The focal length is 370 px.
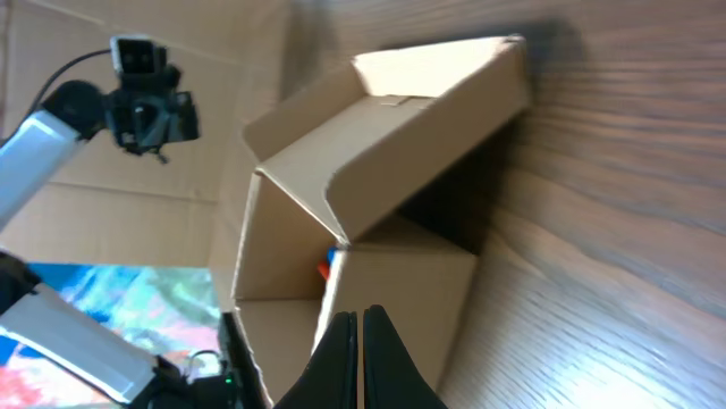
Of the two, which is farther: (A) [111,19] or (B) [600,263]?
(A) [111,19]

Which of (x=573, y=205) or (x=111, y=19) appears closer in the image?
(x=573, y=205)

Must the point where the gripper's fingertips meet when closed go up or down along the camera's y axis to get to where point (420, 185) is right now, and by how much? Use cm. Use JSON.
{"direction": "up", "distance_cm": 4.4}

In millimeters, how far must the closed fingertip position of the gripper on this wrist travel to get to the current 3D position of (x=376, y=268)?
99

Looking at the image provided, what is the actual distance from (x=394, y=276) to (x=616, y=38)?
0.532 feet

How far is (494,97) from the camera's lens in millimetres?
199

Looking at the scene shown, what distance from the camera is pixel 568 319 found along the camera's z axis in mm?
183

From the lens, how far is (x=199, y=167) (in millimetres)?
994

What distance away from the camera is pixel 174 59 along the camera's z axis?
2.948 ft

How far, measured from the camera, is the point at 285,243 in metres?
0.369

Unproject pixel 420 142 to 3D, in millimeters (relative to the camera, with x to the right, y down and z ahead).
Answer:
(30, -30, 182)

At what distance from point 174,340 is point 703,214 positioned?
4.129 ft

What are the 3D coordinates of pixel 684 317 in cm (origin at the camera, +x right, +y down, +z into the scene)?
(12.9, 4.6, 14.5)

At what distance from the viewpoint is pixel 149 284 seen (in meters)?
1.045

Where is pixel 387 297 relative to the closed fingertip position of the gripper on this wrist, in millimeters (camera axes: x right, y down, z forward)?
(15, 17, 108)

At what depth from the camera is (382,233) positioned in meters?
0.222

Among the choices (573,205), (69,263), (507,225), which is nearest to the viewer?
(573,205)

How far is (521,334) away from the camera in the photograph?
0.204 metres

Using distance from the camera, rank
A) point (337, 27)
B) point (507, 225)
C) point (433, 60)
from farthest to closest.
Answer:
point (337, 27), point (433, 60), point (507, 225)

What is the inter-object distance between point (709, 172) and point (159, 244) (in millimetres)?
1115

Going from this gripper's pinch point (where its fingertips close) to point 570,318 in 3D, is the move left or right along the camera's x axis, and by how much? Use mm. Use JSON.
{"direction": "right", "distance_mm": 105}

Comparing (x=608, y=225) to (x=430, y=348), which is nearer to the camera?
(x=608, y=225)

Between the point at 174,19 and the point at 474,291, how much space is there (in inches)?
37.90

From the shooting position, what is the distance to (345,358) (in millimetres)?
66

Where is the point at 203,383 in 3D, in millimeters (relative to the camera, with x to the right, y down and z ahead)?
(-251, 290, 586)

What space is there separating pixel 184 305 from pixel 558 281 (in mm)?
1140

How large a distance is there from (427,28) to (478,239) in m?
0.181
